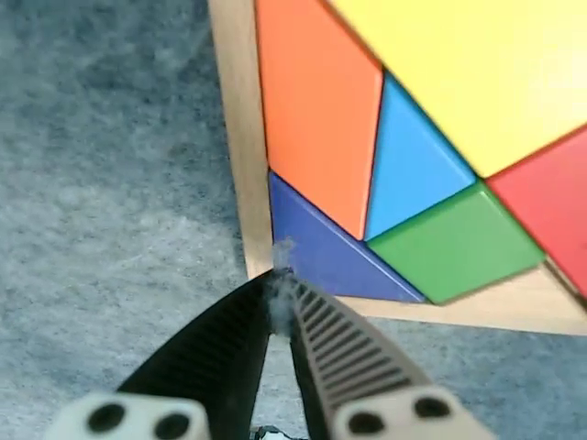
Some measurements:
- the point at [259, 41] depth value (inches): 3.4
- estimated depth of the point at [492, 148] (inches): 3.7
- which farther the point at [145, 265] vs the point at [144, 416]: point at [145, 265]
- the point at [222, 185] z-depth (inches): 4.9
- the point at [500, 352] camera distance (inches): 6.5
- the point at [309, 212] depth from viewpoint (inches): 4.6
